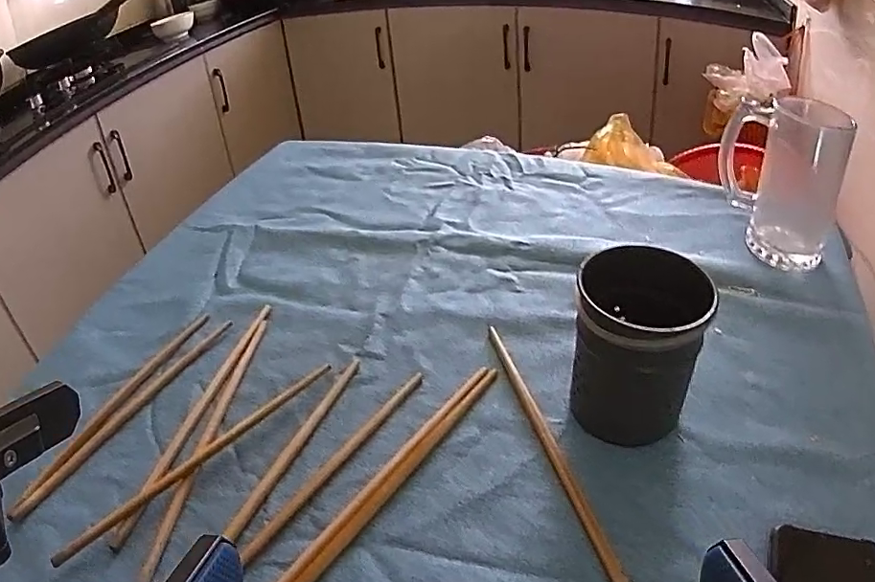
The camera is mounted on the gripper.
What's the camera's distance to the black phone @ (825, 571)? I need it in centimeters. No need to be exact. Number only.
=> 28
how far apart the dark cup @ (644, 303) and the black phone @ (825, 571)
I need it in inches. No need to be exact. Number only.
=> 8
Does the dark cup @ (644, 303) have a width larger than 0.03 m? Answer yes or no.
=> Yes.
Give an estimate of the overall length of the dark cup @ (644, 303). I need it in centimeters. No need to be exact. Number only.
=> 12
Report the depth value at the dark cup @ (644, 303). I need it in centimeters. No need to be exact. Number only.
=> 35
